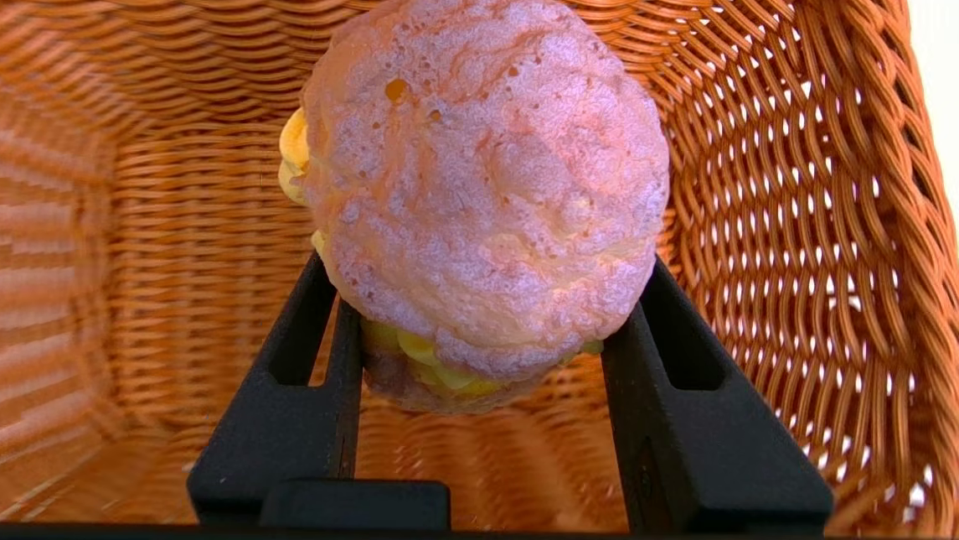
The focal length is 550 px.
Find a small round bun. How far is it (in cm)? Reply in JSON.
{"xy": [484, 184], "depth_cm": 7.3}
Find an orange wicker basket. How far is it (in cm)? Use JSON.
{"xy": [100, 56], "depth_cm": 19.9}
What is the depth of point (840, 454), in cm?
15.1
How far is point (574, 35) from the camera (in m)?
0.077
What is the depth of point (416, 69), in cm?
7.6
